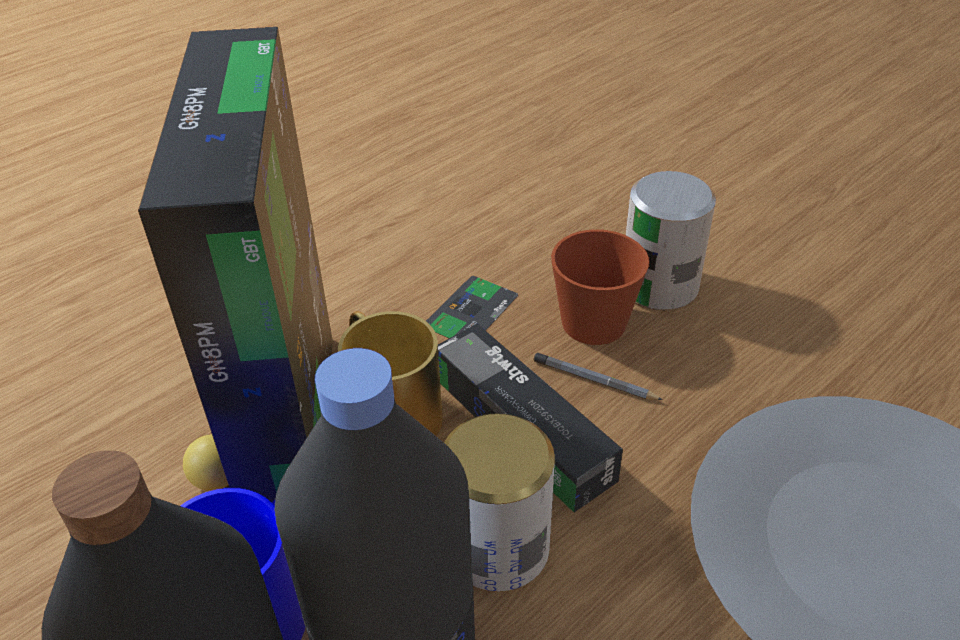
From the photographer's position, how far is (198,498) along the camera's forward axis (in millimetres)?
578

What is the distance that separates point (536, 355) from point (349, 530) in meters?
0.437

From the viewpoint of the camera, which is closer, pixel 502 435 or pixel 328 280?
pixel 502 435

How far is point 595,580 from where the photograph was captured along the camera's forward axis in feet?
2.105

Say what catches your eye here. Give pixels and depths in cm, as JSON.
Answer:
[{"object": "cup", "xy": [598, 269], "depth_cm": 83.7}, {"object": "pencil", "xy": [595, 377], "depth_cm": 77.8}]

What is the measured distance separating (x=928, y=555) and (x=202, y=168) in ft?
1.815

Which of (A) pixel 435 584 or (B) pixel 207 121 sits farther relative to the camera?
(B) pixel 207 121

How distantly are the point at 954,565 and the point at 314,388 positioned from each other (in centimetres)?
47.2

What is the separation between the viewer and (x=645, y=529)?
2.206 ft

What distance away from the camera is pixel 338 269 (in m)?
0.903

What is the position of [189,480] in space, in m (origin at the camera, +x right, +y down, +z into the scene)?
(-0.219, 0.121, 0.687)

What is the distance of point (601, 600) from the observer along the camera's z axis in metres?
0.630

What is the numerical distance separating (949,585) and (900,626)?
0.175ft

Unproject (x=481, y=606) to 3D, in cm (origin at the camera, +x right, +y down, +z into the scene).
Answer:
(0.1, 19.8, 62.8)

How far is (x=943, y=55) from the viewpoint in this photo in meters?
1.214

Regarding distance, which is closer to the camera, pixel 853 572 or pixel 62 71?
pixel 853 572

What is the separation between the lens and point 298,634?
0.606 meters

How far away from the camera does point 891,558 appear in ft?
2.120
